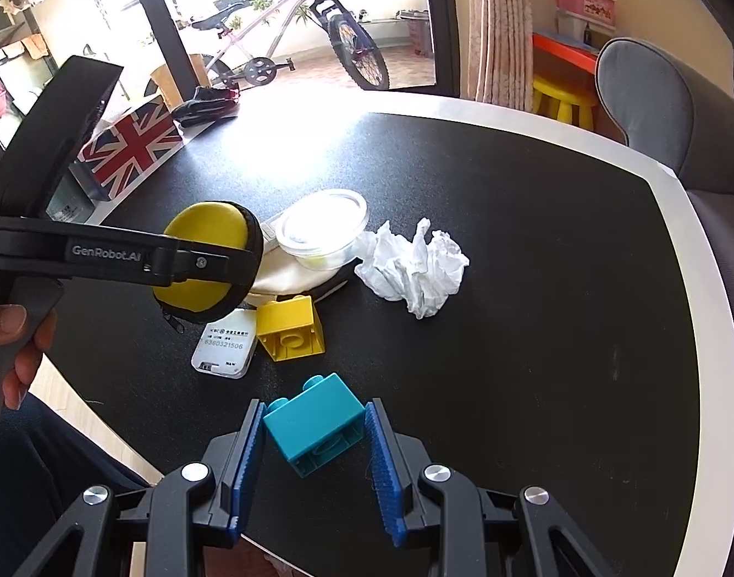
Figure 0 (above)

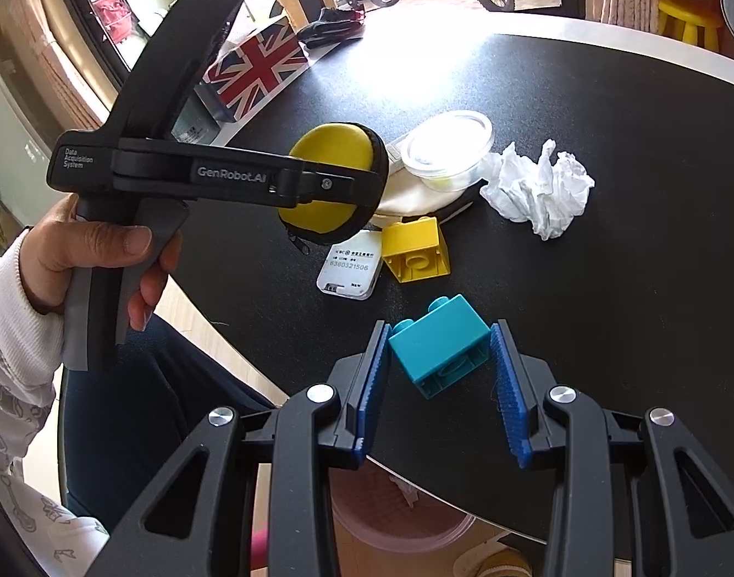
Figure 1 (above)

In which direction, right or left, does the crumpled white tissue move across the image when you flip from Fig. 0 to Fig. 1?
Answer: right
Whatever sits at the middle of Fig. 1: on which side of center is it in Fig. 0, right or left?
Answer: left
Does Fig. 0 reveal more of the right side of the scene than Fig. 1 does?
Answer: yes
